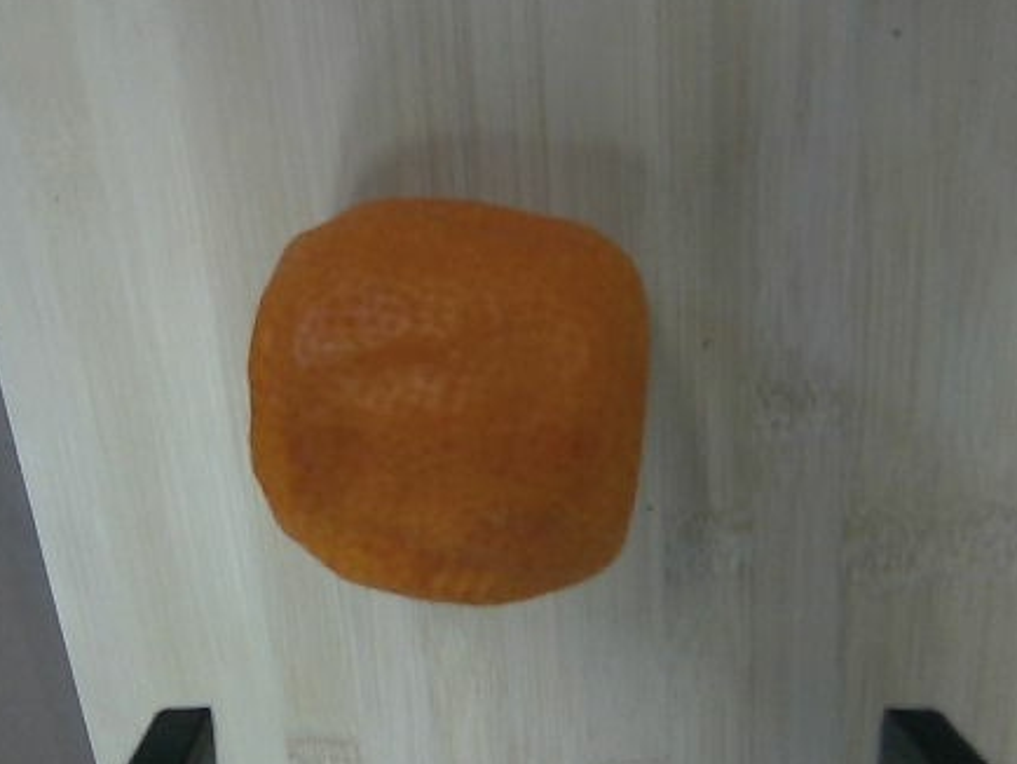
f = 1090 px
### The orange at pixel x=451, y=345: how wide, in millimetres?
64 mm

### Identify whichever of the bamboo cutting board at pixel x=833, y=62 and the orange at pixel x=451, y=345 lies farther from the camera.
the bamboo cutting board

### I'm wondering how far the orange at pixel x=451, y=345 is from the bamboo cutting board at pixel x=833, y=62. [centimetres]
9.8 cm

